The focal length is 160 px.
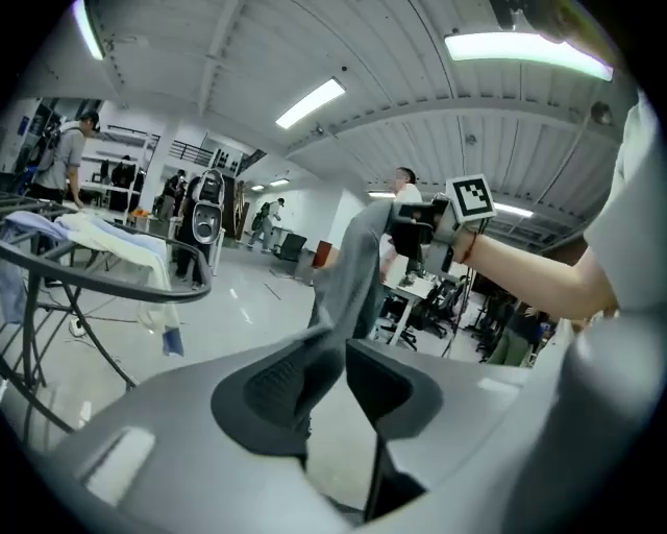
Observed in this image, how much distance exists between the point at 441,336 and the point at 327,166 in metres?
4.677

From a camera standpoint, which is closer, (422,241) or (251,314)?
(422,241)

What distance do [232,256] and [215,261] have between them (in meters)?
1.173

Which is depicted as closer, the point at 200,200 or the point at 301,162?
the point at 200,200

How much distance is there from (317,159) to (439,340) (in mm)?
4713

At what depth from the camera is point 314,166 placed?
12.688ft

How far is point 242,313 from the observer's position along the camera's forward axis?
1.578 metres

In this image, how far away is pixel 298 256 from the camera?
3600mm

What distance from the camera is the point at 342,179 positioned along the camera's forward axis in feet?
12.124

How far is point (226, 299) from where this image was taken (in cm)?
172.3

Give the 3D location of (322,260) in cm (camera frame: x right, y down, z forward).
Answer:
(-13.8, -7.4, 373.1)

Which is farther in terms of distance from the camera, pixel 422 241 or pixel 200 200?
pixel 200 200

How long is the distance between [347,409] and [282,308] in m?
1.459

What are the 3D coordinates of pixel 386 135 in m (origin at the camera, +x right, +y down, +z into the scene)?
(0.916, -2.035, 2.002)

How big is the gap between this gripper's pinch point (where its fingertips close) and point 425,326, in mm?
2112

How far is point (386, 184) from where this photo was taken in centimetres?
372.1

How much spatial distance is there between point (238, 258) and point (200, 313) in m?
2.338

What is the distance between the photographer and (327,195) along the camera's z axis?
3.960m

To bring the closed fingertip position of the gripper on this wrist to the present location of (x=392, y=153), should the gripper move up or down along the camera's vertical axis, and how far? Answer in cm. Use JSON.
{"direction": "up", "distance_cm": 206.7}

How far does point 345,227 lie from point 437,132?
288.7 cm

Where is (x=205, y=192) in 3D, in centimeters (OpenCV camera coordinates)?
(-137.3, -79.6, 141.5)

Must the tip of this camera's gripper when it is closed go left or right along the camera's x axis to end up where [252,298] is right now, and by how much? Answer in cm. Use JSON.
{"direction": "left", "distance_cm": 103.5}

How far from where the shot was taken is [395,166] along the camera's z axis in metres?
2.802

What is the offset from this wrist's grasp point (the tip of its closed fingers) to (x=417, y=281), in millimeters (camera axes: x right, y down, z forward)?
(1216, 191, 1876)

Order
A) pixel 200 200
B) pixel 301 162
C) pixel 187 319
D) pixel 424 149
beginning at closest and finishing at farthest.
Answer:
1. pixel 187 319
2. pixel 200 200
3. pixel 424 149
4. pixel 301 162

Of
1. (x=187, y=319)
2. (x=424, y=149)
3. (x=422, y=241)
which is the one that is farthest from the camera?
(x=424, y=149)

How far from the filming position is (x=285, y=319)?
1.777 m
